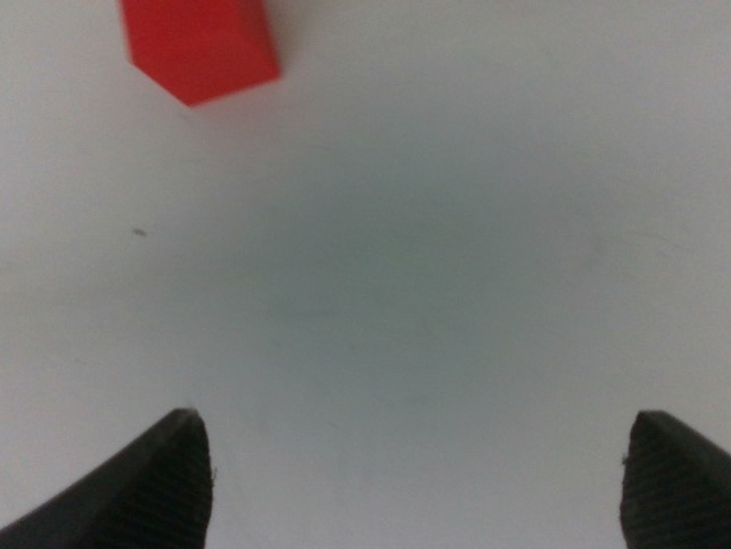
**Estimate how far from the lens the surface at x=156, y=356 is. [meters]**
approx. 0.329 meters

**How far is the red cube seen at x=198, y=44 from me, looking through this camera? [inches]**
approx. 11.5 inches

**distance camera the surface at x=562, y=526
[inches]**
approx. 10.9 inches

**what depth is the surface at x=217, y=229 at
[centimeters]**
approx. 33.3 centimeters

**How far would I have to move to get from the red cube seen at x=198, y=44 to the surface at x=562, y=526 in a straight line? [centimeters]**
approx. 24.9 centimeters

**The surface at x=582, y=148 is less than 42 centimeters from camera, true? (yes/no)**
yes

